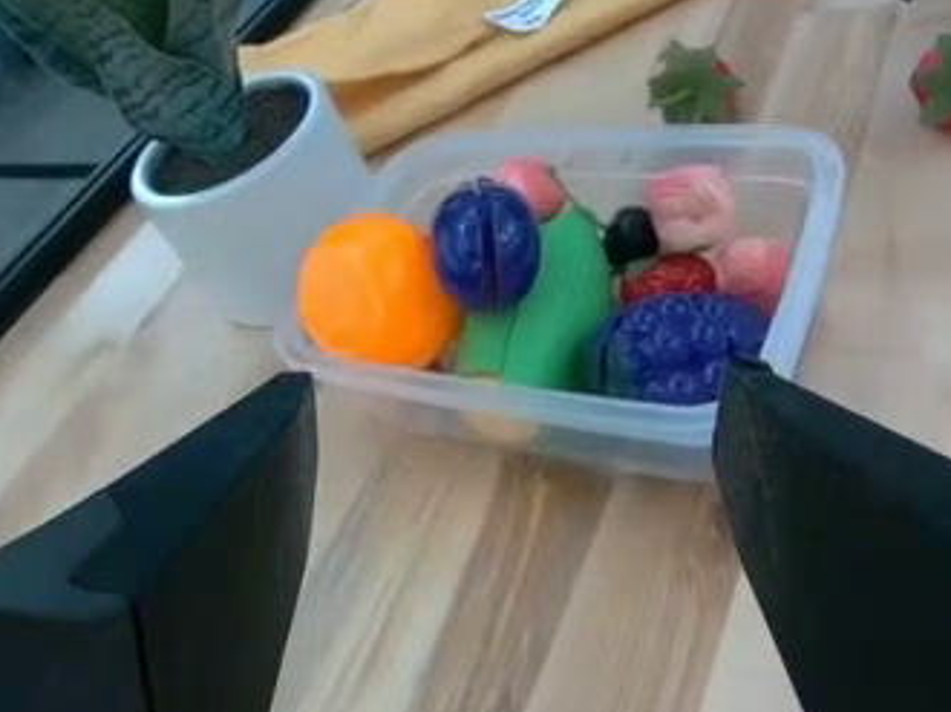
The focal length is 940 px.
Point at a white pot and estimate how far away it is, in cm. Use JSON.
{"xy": [243, 226], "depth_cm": 38.1}
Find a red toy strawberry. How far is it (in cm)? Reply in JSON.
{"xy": [678, 275], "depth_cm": 29.9}
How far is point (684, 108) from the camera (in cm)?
39.1
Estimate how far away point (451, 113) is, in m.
0.49
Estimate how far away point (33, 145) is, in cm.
312.6
